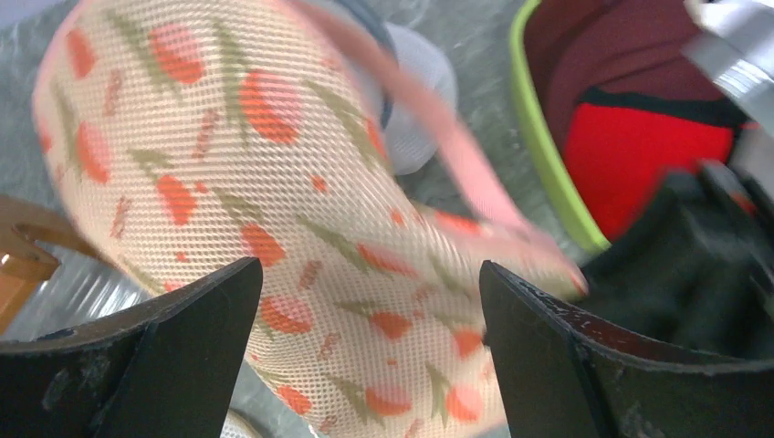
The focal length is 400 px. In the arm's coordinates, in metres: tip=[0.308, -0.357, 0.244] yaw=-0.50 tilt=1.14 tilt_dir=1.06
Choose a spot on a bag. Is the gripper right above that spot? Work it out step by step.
Bag: at (208, 131)
Where the gripper would land: (369, 279)
Offset right in the picture ≈ -0.073 m
Offset up in the picture ≈ 0.060 m
Picture right, in the arm's axes = (cos(yaw), sin(yaw)) = (cos(-0.50), sin(-0.50)) = (0.878, -0.479)
Picture up, in the arm's axes = (-sin(yaw), cos(yaw)) = (0.479, 0.878)
Move = offset right * picture right + offset up * picture up = -0.073 * (0.878, -0.479) + 0.060 * (0.479, 0.878) = (-0.035, 0.088) m
Goal = tip + move = (0.308, -0.357) + (-0.035, 0.088) = (0.273, -0.269) m
Distance to move = sqrt((-0.035)^2 + 0.088^2) = 0.095 m
Lined up (within 0.02 m)? 0.095 >= 0.02, so no
